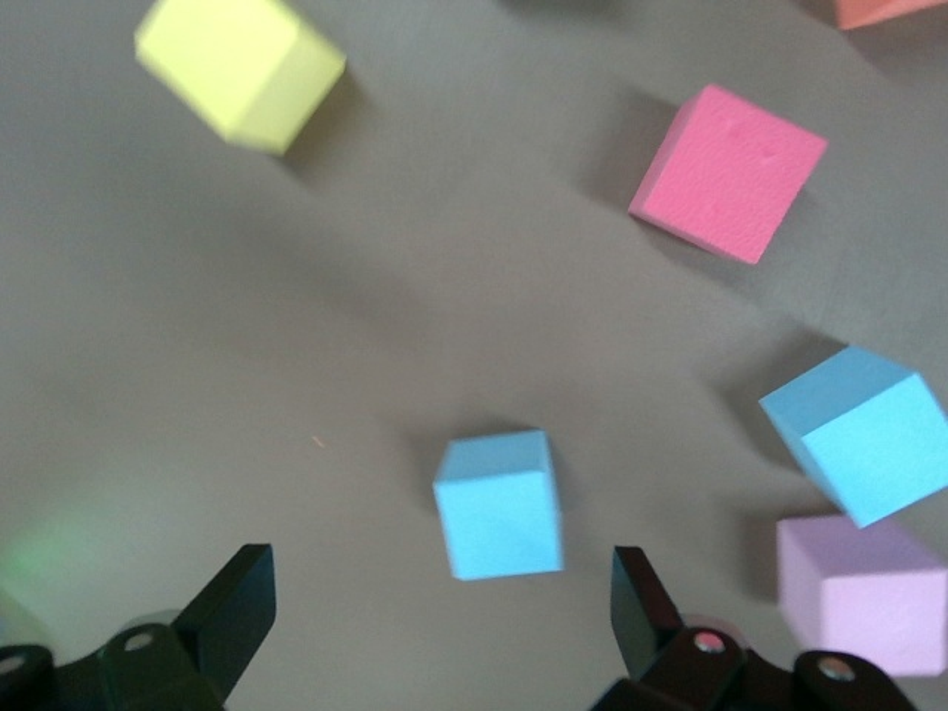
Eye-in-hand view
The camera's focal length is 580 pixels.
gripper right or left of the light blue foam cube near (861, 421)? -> left
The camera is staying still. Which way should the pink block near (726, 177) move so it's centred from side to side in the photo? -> left
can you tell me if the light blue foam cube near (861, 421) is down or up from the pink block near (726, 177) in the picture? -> down
